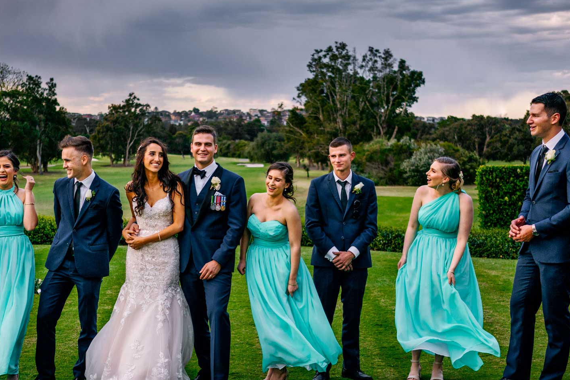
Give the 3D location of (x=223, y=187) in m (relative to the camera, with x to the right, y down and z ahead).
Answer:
(-0.56, -0.02, 5.73)

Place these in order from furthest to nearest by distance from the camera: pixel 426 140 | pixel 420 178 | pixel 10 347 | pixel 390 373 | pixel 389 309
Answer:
pixel 426 140
pixel 420 178
pixel 389 309
pixel 390 373
pixel 10 347

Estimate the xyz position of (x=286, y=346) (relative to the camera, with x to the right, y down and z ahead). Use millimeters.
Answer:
(15, 1396, 5679)

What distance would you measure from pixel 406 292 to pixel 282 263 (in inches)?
52.4

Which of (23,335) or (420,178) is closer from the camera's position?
(23,335)

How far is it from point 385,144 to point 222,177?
45.5m

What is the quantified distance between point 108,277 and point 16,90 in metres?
67.3

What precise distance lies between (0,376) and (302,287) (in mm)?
3038

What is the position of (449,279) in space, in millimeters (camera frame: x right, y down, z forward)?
(1557, 853, 6167)

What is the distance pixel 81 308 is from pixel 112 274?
6.47 m

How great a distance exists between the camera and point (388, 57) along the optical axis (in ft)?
259

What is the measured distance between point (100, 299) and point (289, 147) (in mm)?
65545

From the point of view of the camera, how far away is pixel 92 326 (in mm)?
5866

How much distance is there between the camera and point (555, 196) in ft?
18.1

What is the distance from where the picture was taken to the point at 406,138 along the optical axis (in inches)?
1983

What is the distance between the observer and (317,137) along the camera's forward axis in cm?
6931

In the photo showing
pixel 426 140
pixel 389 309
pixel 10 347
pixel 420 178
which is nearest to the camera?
pixel 10 347

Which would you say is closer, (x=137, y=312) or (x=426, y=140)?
(x=137, y=312)

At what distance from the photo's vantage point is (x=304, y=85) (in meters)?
75.1

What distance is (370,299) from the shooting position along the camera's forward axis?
34.9ft

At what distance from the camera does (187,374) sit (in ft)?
20.6

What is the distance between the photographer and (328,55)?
75.1 m

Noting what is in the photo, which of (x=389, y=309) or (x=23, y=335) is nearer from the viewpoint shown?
(x=23, y=335)
